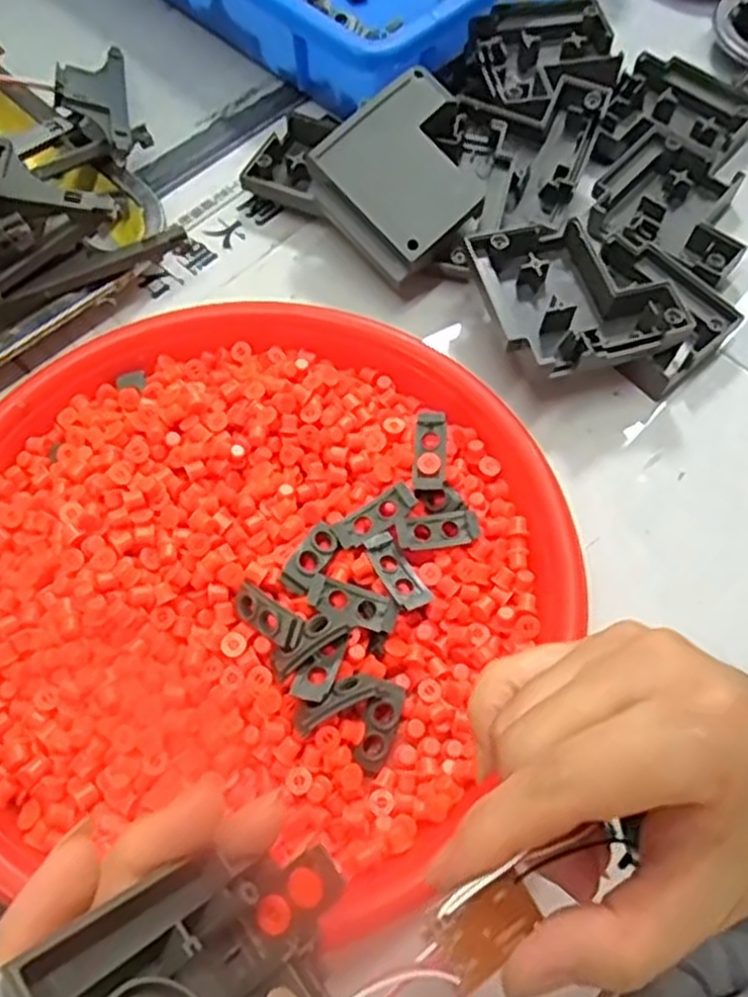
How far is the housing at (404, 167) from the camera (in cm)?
38.8
